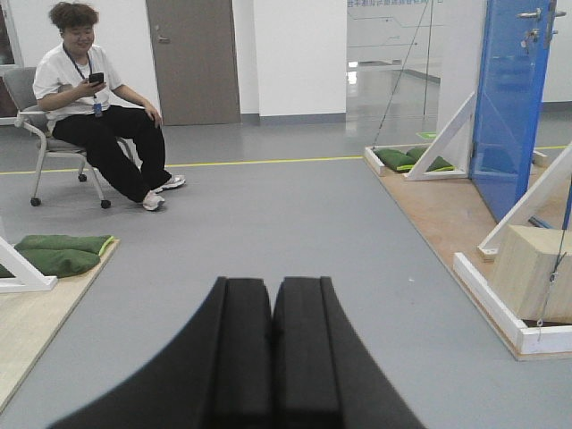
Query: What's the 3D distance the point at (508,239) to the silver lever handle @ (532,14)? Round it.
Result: 1.0 m
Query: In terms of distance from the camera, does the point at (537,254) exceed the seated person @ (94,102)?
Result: no
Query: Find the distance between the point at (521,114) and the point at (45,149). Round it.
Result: 2.5 m
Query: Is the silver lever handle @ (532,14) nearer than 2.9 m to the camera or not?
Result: yes
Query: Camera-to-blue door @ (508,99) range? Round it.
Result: 2.1 m
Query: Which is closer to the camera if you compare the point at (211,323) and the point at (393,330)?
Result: the point at (211,323)
